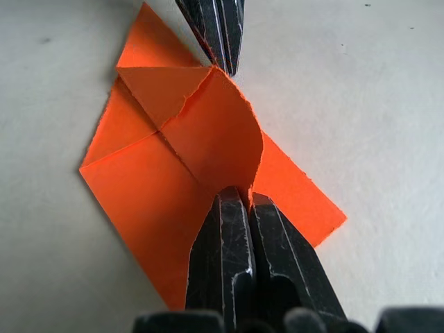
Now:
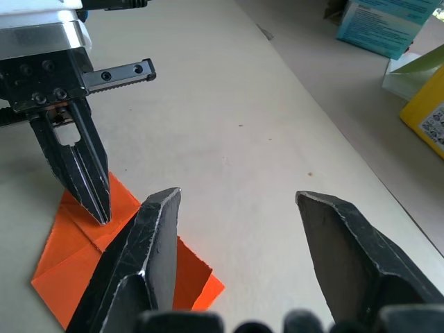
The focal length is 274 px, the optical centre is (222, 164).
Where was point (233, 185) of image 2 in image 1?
[356, 83]
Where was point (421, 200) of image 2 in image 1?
out of view
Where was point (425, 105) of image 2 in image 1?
out of view
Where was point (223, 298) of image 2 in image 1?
[342, 234]
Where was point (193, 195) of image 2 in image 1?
[299, 88]
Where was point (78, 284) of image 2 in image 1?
[139, 182]
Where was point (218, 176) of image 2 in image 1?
[334, 68]
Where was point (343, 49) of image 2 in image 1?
out of view
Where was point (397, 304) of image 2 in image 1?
on the gripper
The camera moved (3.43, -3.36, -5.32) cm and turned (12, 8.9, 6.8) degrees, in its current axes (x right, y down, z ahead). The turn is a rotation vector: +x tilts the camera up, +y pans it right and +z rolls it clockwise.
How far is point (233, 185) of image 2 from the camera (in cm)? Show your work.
Same point in image 1: (356, 83)
Lens distortion: small
Without the rotation = (356, 83) rotated by (-12, -8.9, -6.8) degrees = (296, 134)
Shift in x = 296 - 233 = 63 px
Pixels from centre = 296 - 222 = 74 px
Depth = (focal length * move right - pixels from centre * move ahead) / shift = (274 * 3.43 - 74 * (-5.32)) / 63 = (939.82 - (-393.68)) / 63 = 1333.5 / 63 = 21.2 cm
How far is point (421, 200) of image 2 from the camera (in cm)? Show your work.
Same point in image 1: out of view, so can't triangulate
Depth ~ 23.0 cm
